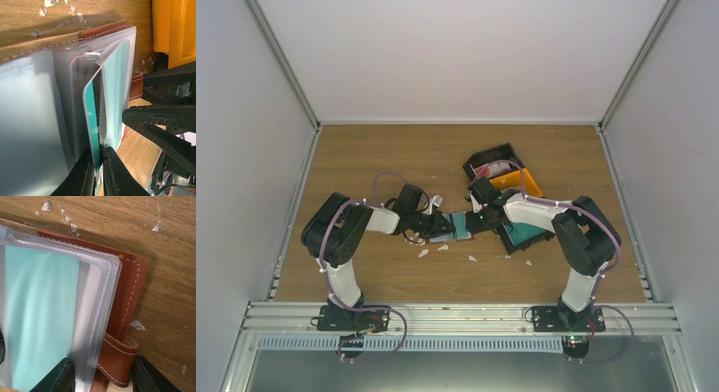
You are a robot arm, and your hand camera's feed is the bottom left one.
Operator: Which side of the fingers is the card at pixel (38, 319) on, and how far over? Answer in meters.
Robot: 0.033 meters to the left
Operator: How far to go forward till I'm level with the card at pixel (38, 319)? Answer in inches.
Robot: roughly 0.2 inches
